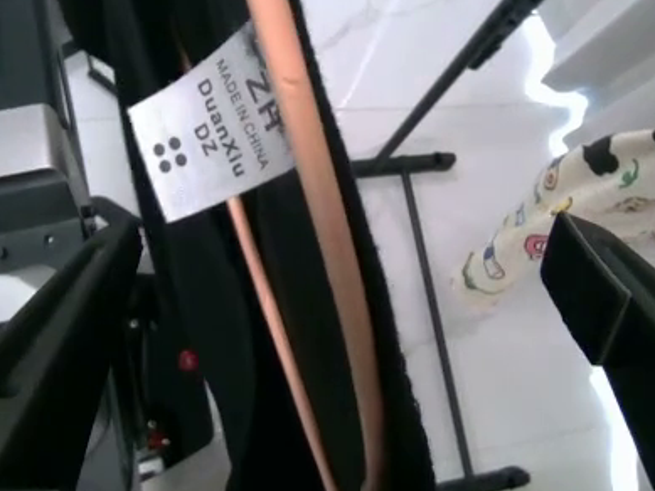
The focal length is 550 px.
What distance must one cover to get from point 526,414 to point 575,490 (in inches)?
7.19

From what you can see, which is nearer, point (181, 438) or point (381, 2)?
point (181, 438)

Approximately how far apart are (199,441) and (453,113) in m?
0.966

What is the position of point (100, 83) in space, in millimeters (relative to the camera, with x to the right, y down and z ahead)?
(-510, -364, 1197)

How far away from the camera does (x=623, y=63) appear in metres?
1.244

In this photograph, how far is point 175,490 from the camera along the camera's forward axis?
0.804 m

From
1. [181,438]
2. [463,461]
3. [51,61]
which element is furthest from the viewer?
[463,461]

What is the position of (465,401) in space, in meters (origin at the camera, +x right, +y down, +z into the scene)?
(0.298, 0.339, 1.199)

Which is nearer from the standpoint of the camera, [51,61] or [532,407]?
[51,61]

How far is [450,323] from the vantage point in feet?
4.041

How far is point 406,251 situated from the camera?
1245 mm

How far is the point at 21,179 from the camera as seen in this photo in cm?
38.0

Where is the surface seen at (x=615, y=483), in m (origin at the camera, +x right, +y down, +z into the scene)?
(0.617, 0.512, 1.192)

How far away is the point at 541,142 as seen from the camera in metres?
1.383

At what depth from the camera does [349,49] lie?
1.331 m

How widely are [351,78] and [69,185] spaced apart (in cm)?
102.1

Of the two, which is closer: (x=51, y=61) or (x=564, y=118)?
(x=51, y=61)

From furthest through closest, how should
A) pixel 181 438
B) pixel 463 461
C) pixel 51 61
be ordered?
1. pixel 463 461
2. pixel 181 438
3. pixel 51 61

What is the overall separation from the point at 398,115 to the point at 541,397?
72.1 cm

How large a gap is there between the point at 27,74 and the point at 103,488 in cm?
30.3

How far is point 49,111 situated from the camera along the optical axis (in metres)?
0.391

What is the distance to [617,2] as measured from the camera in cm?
118.2

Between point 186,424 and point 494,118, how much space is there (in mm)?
1024
